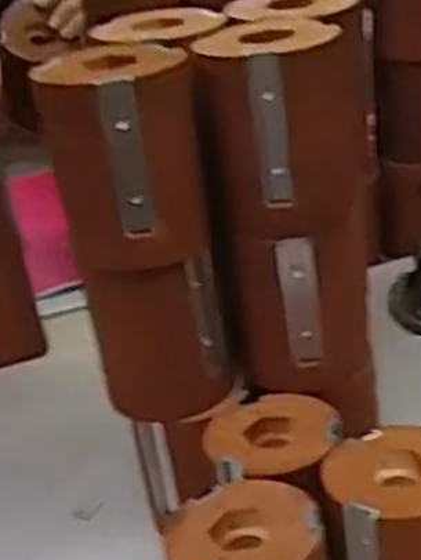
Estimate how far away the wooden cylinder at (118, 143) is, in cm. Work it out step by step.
Opposite edges: (118, 45), (118, 272)
Real span ≈ 12.1 cm
Span in the image = 272 - 45 = 227 px
Focal length ≈ 960 px
Distance from the camera = focal length * real span / span in the image = 960 * 12.1 / 227 = 51.2 cm
